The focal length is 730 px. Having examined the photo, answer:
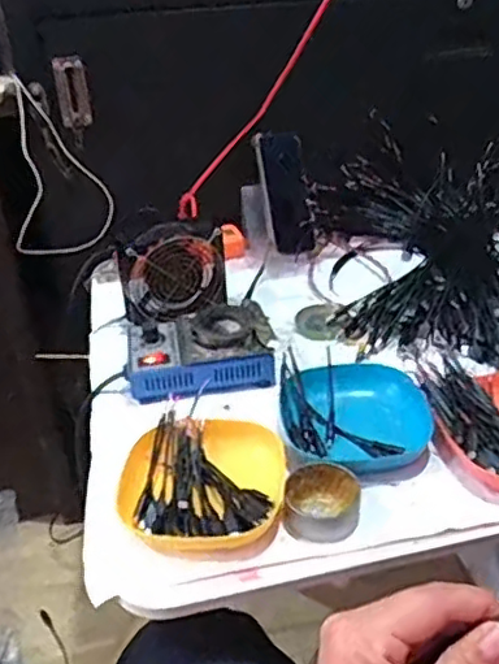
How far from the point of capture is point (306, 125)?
1000mm

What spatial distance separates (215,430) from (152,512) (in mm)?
98

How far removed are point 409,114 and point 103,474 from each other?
2.164 ft

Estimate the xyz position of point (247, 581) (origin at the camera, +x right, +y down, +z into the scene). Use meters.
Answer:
(-0.001, 0.189, 0.571)

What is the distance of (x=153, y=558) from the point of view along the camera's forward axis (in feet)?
1.908

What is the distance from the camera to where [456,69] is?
3.431 ft

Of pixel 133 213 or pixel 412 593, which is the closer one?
pixel 412 593

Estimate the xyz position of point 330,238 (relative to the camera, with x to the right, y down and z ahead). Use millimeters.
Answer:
(115, -132, 1015)

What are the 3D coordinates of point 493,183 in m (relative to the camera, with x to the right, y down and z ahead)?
(0.366, -0.223, 1.066)

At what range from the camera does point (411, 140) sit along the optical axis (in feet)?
3.401

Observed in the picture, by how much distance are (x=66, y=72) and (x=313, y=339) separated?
0.439 metres

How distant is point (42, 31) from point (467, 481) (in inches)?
27.01

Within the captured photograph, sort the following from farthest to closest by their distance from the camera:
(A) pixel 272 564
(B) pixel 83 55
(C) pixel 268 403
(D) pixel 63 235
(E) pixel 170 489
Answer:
(D) pixel 63 235, (B) pixel 83 55, (C) pixel 268 403, (E) pixel 170 489, (A) pixel 272 564

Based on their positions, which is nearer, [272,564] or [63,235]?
[272,564]

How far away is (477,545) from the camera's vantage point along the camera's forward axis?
1.992ft

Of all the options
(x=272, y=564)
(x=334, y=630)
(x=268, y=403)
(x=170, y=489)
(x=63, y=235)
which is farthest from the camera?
(x=63, y=235)

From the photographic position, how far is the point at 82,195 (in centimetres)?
94.1

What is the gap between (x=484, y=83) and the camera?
42.04 inches

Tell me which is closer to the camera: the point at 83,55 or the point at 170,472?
the point at 170,472

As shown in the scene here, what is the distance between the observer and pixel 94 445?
2.351 feet

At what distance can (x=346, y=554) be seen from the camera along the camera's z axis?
1.952 ft

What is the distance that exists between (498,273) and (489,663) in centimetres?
58.4

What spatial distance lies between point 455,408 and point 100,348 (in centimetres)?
39.1
